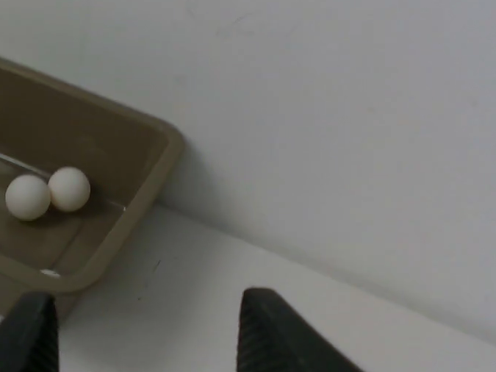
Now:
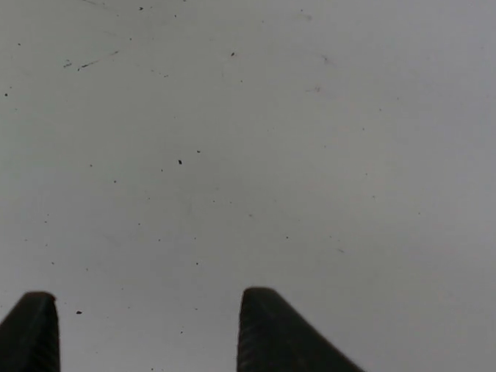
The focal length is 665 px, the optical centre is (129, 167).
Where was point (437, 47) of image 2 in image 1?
out of view
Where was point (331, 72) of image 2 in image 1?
out of view
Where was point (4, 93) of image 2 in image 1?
out of view
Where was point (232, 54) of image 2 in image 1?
out of view
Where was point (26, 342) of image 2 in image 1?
on the gripper
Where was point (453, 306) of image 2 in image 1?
out of view
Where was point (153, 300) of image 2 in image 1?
out of view
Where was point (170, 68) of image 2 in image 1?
out of view
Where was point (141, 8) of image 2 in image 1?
out of view
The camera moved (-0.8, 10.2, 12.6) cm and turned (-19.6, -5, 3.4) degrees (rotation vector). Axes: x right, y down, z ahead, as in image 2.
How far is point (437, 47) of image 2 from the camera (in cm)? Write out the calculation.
In image 1: out of view, so can't triangulate
Depth ≈ 37.3 cm
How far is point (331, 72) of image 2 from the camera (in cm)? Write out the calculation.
In image 1: out of view, so can't triangulate
Depth ≈ 36.0 cm
